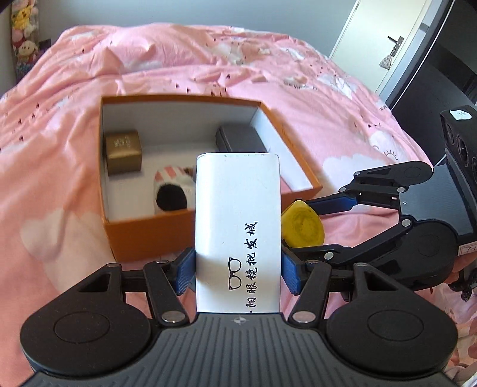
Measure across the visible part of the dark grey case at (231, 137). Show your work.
Physical size ≈ 8.6 cm
Opposite edges: (215, 137), (260, 137)
Size in the image = 260 − 215 = 45 px
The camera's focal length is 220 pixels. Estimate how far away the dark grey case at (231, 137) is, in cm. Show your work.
Depth = focal length × physical size ÷ size in the image = 220 × 8.6 ÷ 45 = 42.0 cm
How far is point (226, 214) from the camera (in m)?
0.132
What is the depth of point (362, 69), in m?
1.774
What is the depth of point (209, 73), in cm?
54.2
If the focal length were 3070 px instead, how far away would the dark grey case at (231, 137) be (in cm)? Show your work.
Depth = focal length × physical size ÷ size in the image = 3070 × 8.6 ÷ 45 = 586.7 cm
